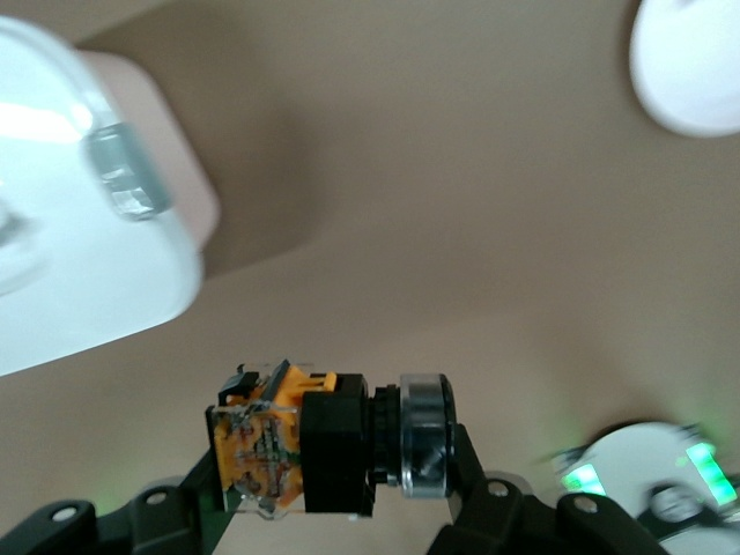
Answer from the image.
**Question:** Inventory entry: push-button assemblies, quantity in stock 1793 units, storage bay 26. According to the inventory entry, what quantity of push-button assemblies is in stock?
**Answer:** The quantity in stock is 1793 units.

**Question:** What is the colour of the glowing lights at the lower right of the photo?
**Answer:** Bright green

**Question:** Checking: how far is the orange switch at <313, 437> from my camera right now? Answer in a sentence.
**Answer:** It's roughly 11.9 centimeters from the lens.

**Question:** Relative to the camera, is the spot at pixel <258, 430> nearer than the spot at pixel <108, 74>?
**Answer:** yes

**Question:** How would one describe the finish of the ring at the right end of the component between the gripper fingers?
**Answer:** The ring has a smooth, shiny, metallic finish.

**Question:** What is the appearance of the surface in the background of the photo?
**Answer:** The background is a plain, beige-brown surface with soft shadows on it.

